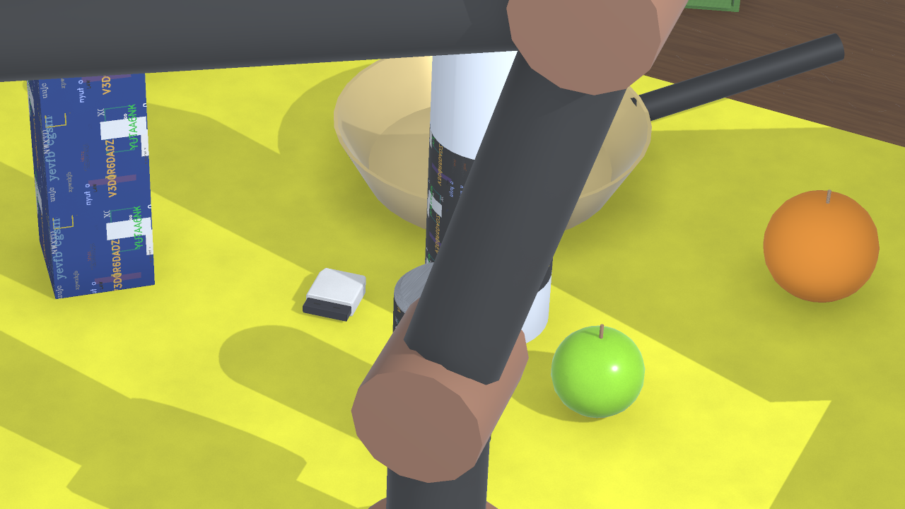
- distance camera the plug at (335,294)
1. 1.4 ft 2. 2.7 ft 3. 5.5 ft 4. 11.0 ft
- 3.
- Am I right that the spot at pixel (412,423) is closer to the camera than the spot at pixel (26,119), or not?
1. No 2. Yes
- 2.
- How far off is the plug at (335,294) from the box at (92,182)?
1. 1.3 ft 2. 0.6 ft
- 2.
